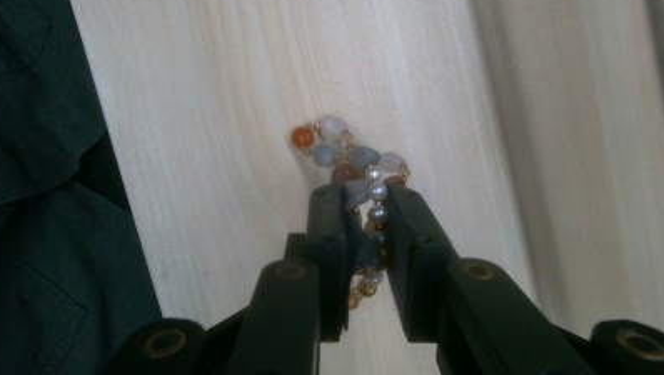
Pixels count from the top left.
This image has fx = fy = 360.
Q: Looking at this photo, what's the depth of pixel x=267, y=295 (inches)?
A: Close to 2.5 inches.
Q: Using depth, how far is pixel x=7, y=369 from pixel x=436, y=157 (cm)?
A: I'd say 25.0 centimetres.
